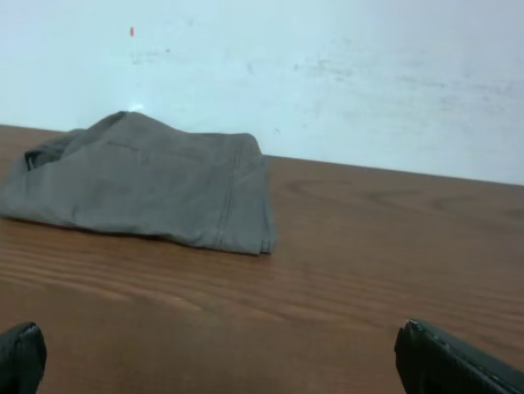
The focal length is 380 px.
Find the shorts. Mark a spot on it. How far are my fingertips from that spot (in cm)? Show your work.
Where the fingertips would meet: pixel (218, 342), depth ~ 9.5 cm
Shorts: pixel (143, 183), depth ~ 44.5 cm
Ahead = object depth - fingertip depth = 44.5 - 9.5 = 35.0 cm
Right of the fingertips ~ -9.2 cm
Down from the fingertips ~ -6.5 cm
Straight-line distance = sqrt(ahead**2 + right**2 + down**2) = sqrt(35.0**2 + (-9.2)**2 + (-6.5)**2) = 36.8 cm
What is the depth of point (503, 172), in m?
0.582
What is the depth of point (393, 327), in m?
0.319
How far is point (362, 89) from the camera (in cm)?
53.6
